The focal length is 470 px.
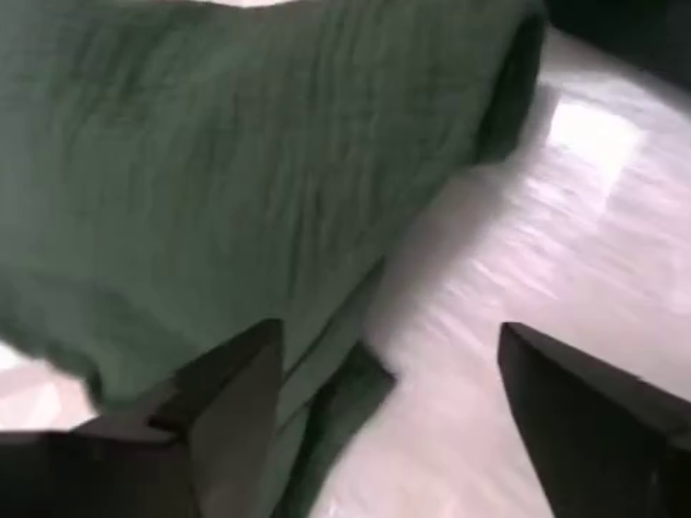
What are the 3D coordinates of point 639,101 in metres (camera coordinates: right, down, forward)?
(0.080, -0.043, 0.126)

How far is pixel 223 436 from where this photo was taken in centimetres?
6.6

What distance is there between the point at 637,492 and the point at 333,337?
116mm

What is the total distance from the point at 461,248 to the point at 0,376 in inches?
11.58

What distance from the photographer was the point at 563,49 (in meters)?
0.137

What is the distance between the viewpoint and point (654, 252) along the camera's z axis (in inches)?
4.86

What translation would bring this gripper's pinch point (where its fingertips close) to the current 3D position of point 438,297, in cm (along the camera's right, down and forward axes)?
(2.0, -0.7, 4.5)

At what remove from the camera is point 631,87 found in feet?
0.416

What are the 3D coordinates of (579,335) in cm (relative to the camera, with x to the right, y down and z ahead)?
(6.6, 2.2, 13.2)

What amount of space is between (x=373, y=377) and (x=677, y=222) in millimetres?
103

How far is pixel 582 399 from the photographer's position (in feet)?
0.238

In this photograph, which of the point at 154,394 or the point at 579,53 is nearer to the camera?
the point at 154,394

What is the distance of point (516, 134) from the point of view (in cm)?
14.2

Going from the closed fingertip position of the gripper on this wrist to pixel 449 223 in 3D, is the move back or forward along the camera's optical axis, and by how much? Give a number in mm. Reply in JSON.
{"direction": "forward", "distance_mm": 44}

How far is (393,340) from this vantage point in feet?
0.531

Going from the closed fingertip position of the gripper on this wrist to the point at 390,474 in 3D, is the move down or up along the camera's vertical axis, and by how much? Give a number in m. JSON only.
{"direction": "down", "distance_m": 0.055}

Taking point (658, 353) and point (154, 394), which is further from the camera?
point (658, 353)

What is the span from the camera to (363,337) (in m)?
0.169

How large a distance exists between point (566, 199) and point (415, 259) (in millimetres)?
50

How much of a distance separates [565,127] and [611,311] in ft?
0.178

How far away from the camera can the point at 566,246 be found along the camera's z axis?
0.441 feet

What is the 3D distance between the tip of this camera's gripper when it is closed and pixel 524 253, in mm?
57

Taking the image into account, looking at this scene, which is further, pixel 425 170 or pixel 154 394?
pixel 425 170

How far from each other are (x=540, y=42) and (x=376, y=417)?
13.1 centimetres

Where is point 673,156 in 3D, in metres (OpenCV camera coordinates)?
(0.086, -0.027, 0.122)
